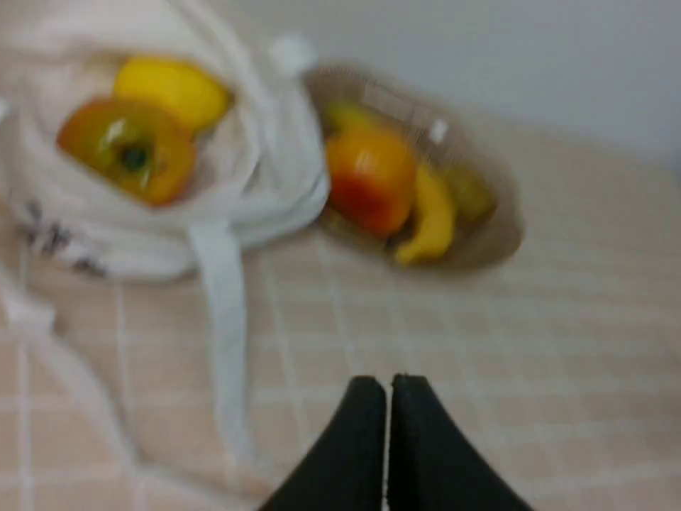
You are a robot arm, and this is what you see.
Behind the point at (247, 384), at a greater camera distance, sits the point at (450, 79), by 326 millimetres.
From the point at (577, 62) to the point at (470, 479) it is 721 millimetres.
The picture puts the point at (577, 62) at a depth of 710 millimetres.
The point at (30, 271) is at a depth of 355 millimetres.
The point at (470, 479) has a depth from the camera of 79 millimetres.
A string stretched from the point at (167, 135) to the point at (450, 79) would measure 415 millimetres.
